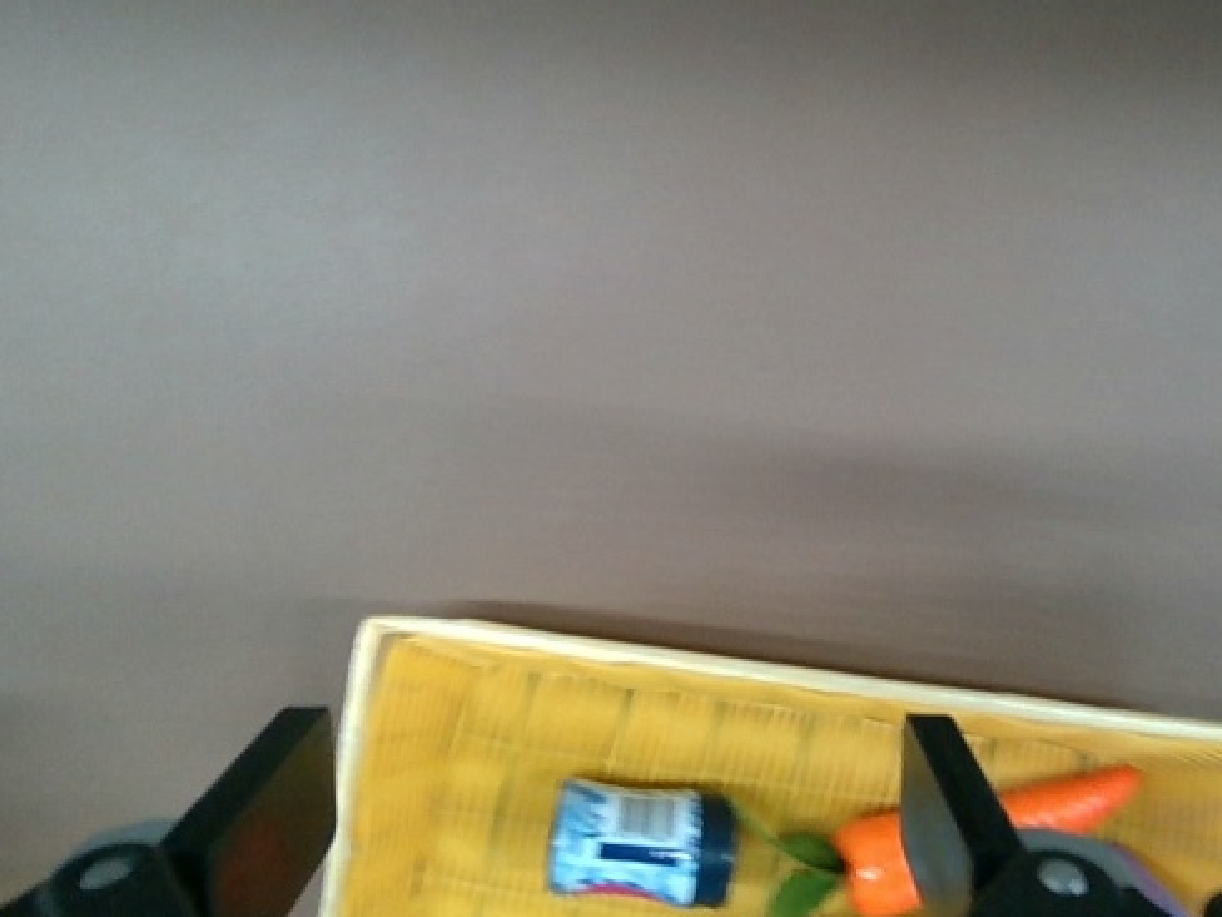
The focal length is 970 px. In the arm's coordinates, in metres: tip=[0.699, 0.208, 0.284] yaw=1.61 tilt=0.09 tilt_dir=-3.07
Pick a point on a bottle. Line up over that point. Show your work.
Bottle: pixel (637, 840)
Spot straight below the gripper: (666, 495)
Error right in the picture ≈ -0.013 m
Error up in the picture ≈ -0.140 m
Picture right, in the arm's axes = (cos(yaw), sin(yaw)) = (cos(1.61), sin(1.61)) = (-0.039, 0.999)
Picture up, in the arm's axes = (-sin(yaw), cos(yaw)) = (-0.999, -0.039)
Move = error right · picture right + error up · picture up = -0.013 · (-0.039, 0.999) + (-0.140) · (-0.999, -0.039) = (0.140, -0.008) m
New position = tip + move = (0.699, 0.208) + (0.140, -0.008) = (0.839, 0.200) m
Distance to move = √(0.140² + (-0.008)²) = 0.140 m
Lined up already (within 0.02 m)? 0.140 ≥ 0.02, so no
